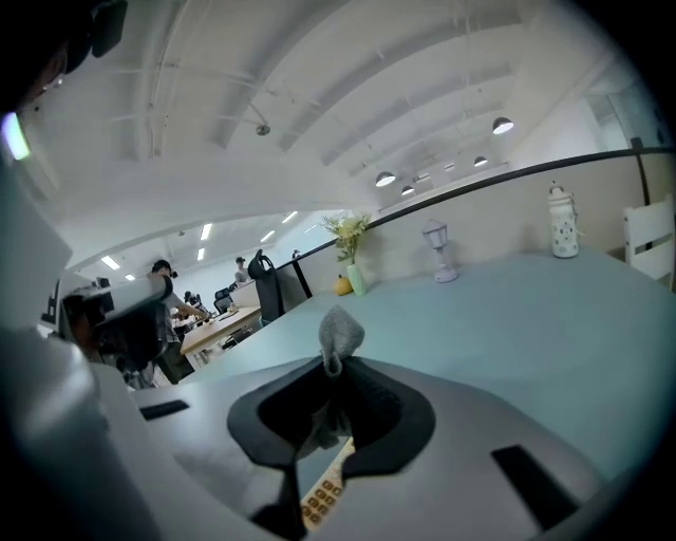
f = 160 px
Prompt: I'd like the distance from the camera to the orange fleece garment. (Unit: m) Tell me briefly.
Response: I can't spot any orange fleece garment.

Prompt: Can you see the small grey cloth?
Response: yes

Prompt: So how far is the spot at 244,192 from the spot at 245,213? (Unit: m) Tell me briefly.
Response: My estimate is 0.374 m.

